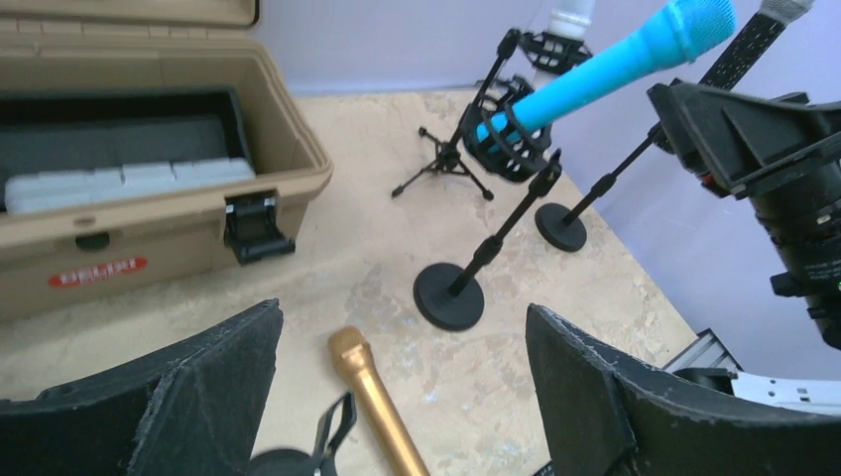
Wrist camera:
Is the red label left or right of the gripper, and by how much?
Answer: Estimate: 312 millimetres to the left.
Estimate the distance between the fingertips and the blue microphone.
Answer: approx 310 millimetres
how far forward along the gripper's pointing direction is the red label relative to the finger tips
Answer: About 168 millimetres along the axis.
